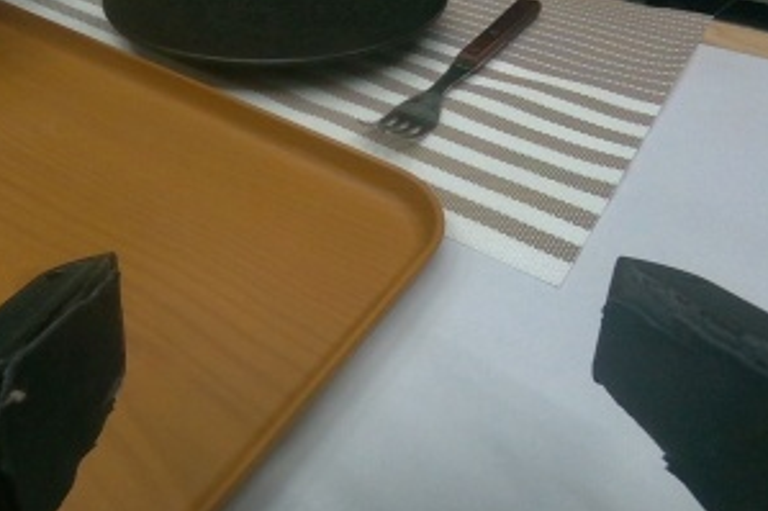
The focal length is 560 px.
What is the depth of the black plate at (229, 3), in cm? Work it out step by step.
Actual span ~ 20.1 cm
Edge pixels: (104, 5), (445, 5)
Span in pixels = 445 - 104 = 341 px
Depth = focal length * actual span / span in pixels = 560 * 20.1 / 341 = 33.0 cm
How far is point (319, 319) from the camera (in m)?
0.193
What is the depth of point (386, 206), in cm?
23.0
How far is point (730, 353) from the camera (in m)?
0.066
